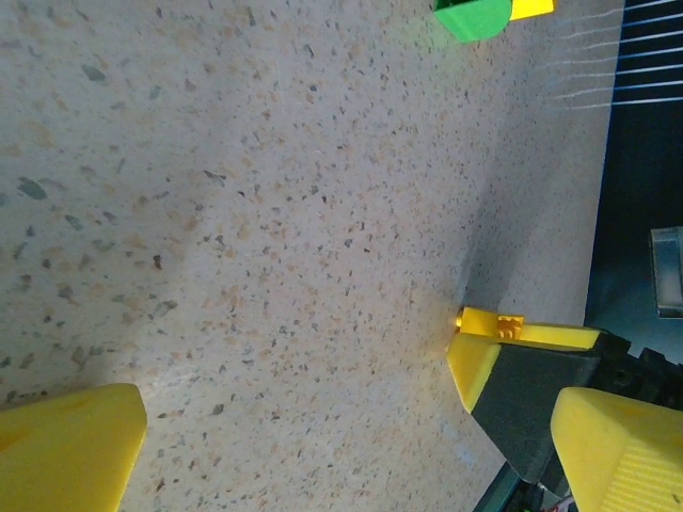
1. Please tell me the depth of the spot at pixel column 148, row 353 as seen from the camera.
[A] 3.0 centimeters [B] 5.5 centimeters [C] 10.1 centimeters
[C]
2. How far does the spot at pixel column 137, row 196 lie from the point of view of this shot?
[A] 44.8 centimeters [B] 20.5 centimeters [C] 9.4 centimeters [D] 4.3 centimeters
[C]
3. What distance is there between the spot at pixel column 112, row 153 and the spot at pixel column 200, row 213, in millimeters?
25 millimeters.
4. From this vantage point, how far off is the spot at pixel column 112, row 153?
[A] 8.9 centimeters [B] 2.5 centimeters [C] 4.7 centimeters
[A]
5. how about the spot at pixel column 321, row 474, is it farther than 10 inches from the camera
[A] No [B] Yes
[A]
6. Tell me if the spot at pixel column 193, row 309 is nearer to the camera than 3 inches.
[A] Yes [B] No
[B]
